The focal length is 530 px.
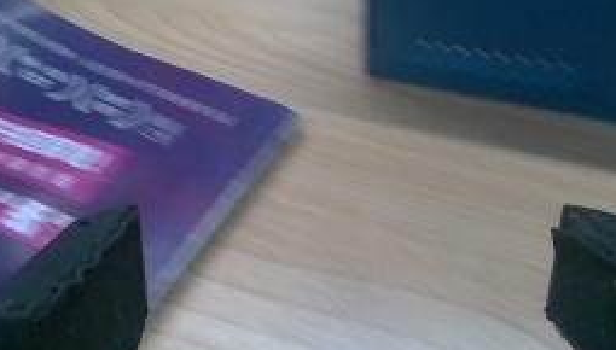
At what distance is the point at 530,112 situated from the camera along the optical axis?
0.602ft

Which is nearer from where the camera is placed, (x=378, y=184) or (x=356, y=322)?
(x=356, y=322)

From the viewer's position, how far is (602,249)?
0.243 ft

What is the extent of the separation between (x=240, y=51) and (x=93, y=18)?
7.7cm

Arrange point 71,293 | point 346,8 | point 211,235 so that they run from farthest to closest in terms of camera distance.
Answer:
point 346,8 → point 211,235 → point 71,293

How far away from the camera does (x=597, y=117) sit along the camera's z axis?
7.01 inches

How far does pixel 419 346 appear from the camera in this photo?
0.445 feet

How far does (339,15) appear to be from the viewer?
22.6 centimetres

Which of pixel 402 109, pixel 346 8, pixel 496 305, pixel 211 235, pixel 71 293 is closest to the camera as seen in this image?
pixel 71 293

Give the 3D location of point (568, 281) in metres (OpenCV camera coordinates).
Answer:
(0.040, 0.016, 0.080)

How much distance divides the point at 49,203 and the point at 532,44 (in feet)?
0.524

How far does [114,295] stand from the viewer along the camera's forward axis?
0.239ft

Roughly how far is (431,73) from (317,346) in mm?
105

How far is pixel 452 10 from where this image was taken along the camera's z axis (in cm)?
16.8

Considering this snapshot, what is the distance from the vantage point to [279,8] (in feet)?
0.763

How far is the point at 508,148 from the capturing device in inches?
6.86

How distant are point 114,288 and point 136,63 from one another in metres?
0.146

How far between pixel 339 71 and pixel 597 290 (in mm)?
145

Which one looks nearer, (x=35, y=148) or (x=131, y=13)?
(x=35, y=148)

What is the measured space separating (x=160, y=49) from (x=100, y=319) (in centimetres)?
17.2

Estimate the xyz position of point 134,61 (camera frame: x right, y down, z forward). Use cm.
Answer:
(-6.7, -4.3, 20.2)

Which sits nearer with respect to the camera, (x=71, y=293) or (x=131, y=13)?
(x=71, y=293)

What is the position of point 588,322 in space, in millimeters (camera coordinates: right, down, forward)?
(41, 22, 77)
